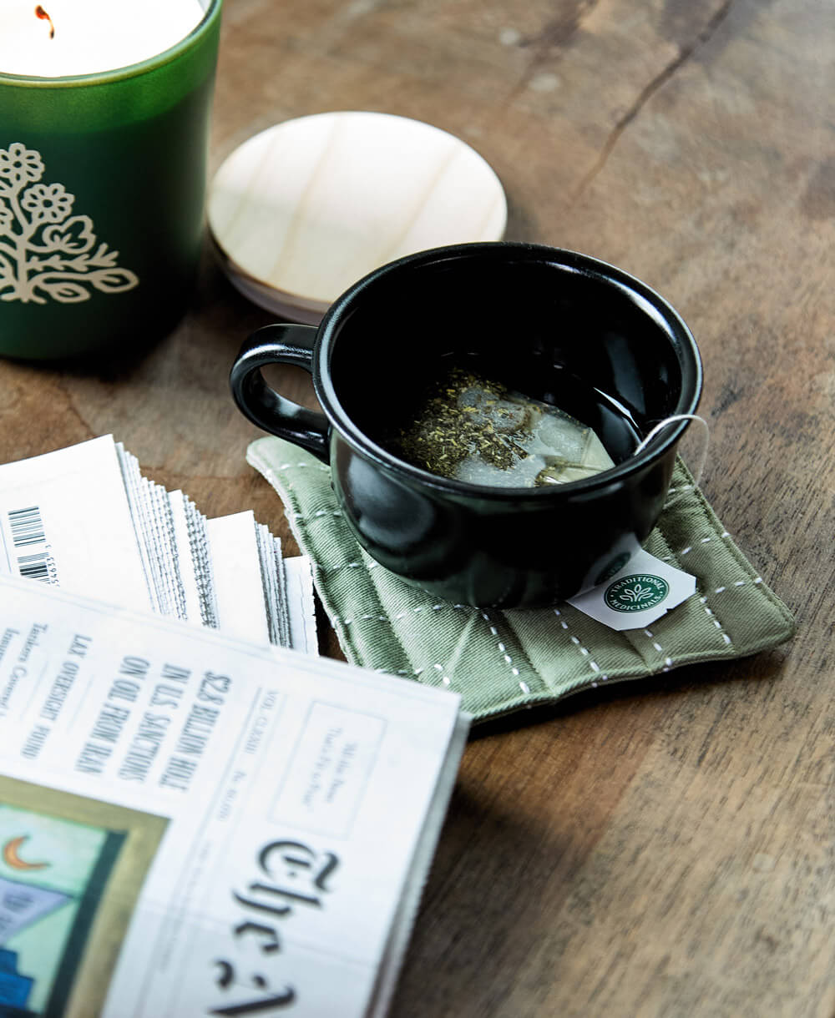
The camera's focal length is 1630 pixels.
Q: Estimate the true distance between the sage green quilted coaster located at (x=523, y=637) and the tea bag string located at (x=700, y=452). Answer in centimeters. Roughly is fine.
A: 9
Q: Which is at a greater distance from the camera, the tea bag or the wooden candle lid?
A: wooden candle lid
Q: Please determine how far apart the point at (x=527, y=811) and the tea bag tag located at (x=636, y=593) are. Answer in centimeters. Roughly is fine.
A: 7
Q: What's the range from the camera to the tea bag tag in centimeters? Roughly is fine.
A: 44
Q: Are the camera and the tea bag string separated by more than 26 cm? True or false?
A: true
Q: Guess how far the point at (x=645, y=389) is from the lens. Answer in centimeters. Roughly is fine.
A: 44
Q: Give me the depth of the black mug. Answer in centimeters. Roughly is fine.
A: 46
